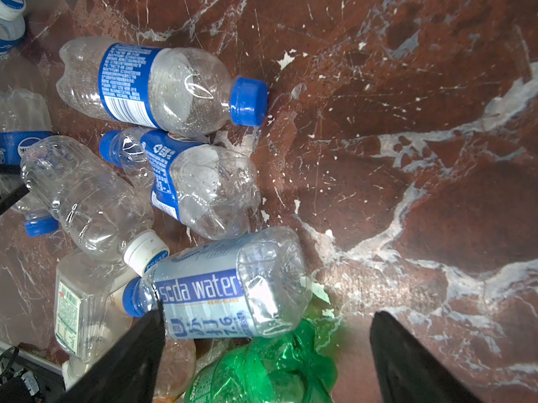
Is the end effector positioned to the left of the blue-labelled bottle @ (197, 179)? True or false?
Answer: False.
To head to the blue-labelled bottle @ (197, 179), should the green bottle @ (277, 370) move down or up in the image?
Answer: Up.
